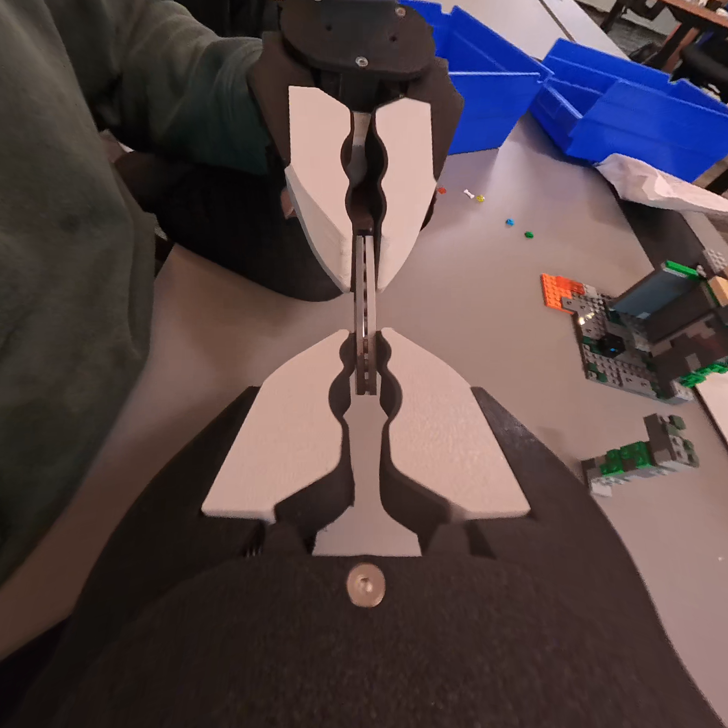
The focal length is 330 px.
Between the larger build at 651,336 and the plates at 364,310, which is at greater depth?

the larger build

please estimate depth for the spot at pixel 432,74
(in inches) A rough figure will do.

6 inches

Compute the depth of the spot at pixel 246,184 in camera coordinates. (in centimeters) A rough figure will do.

31 centimeters

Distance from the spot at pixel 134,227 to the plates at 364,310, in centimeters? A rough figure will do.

20 centimeters

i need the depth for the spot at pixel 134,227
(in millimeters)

227 millimeters

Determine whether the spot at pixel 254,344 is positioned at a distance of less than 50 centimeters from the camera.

yep

